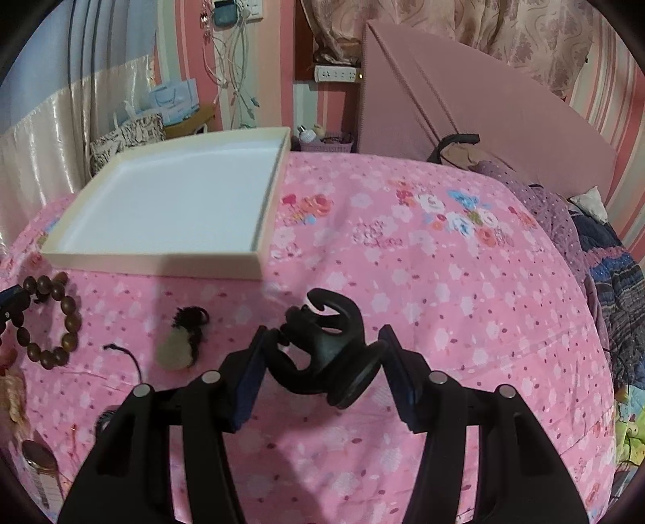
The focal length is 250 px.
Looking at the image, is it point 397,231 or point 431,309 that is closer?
point 431,309

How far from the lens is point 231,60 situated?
24.68 inches

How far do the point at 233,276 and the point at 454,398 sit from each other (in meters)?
0.175

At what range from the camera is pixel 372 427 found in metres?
0.127

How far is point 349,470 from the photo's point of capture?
0.360 feet

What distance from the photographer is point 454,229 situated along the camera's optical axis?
0.231m

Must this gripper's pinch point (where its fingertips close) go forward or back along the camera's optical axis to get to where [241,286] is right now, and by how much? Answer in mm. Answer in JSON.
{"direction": "forward", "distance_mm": 63}

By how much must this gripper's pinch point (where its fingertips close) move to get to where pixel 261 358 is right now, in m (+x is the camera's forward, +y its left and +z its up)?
(-0.032, 0.027, -0.003)

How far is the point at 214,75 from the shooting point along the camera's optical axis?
0.661 m

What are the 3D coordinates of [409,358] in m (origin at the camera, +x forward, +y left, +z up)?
(0.088, -0.034, -0.037)

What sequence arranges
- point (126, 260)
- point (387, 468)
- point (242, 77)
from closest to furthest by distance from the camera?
point (387, 468), point (126, 260), point (242, 77)

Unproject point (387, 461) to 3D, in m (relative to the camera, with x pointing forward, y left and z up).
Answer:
(0.112, -0.039, -0.120)

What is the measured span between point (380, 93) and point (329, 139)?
282 mm

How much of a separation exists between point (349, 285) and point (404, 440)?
0.121m

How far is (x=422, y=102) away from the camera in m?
0.677

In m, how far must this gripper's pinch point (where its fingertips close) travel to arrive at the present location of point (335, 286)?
0.064

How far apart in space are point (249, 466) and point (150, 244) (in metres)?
0.226

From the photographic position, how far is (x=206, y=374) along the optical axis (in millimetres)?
76

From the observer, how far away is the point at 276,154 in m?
0.326

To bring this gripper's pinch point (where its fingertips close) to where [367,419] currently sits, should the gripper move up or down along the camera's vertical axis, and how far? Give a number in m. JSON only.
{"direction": "down", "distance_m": 0.060}

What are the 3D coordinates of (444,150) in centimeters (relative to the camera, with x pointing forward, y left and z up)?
(75.0, -43.3, 40.7)

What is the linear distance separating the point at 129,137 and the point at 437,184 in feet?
2.364

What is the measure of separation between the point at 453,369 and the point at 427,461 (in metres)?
0.129

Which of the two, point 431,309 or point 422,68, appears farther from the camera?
point 422,68

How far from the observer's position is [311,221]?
0.239 meters

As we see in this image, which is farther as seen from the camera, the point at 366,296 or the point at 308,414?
the point at 366,296

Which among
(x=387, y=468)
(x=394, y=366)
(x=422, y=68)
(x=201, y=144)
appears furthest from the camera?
(x=422, y=68)
